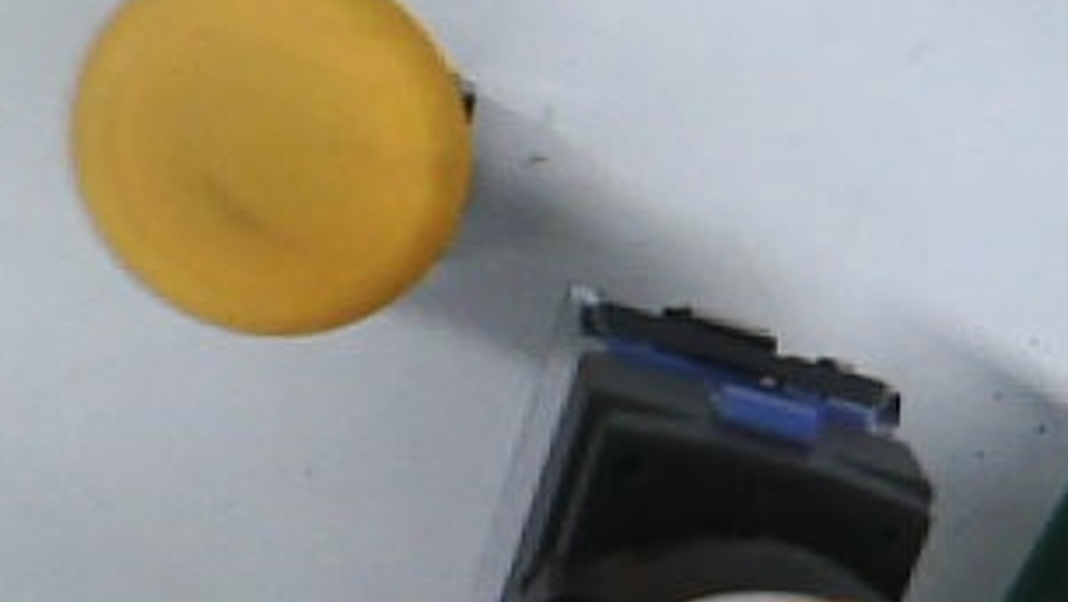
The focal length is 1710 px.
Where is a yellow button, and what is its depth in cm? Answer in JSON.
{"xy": [274, 138], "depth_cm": 16.8}
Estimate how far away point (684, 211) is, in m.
0.25
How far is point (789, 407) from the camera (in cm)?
15.5
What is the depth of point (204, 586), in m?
0.25
